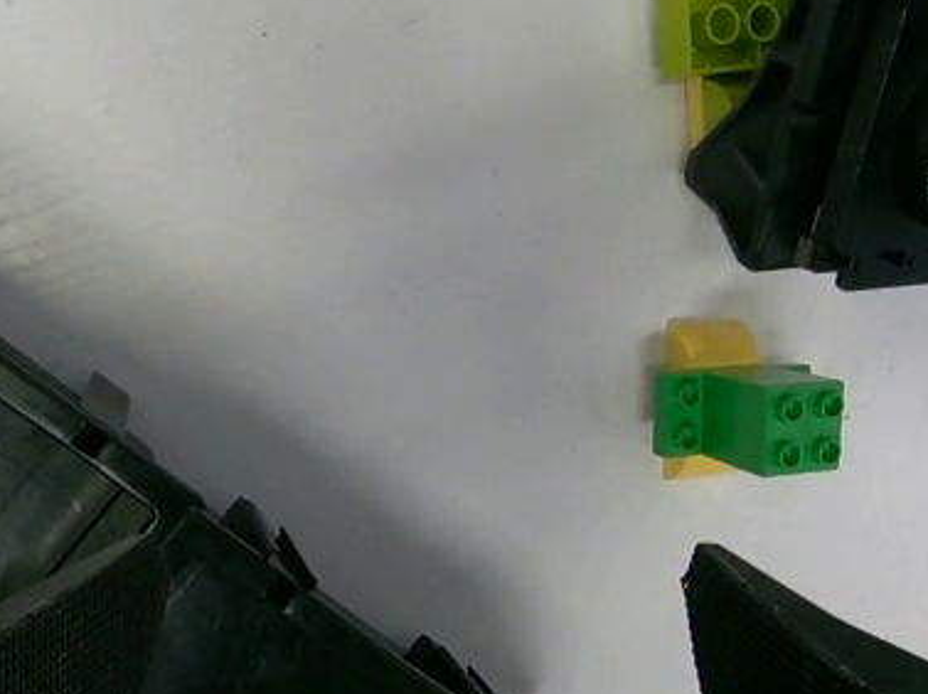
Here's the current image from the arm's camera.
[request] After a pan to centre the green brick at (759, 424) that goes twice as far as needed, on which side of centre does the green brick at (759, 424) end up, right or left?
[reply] left
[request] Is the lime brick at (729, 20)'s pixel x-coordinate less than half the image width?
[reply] no
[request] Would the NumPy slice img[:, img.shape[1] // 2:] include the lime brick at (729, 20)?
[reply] yes
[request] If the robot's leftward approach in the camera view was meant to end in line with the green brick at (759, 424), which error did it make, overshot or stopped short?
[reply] overshot
